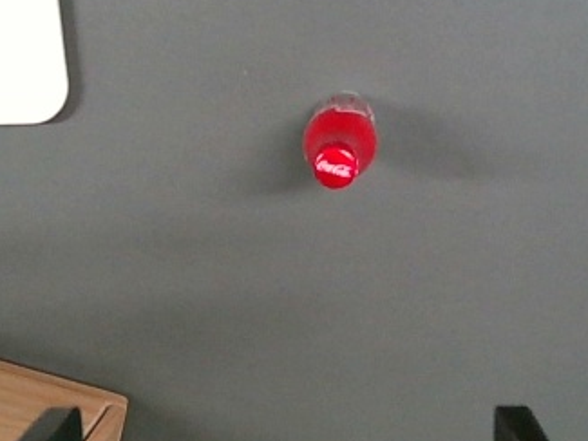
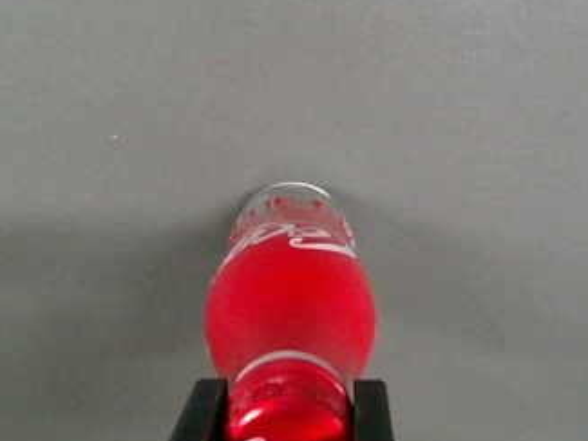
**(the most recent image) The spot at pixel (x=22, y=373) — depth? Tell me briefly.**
Maybe 34.3 centimetres.

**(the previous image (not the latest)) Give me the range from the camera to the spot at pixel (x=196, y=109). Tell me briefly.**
Looks like 60.1 centimetres.

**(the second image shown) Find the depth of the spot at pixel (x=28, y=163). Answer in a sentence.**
The depth is 32.3 centimetres.

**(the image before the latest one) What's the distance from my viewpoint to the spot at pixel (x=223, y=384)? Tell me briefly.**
Estimated at 67.1 centimetres.

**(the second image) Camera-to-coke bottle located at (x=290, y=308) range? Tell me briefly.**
About 16.7 centimetres from the camera.

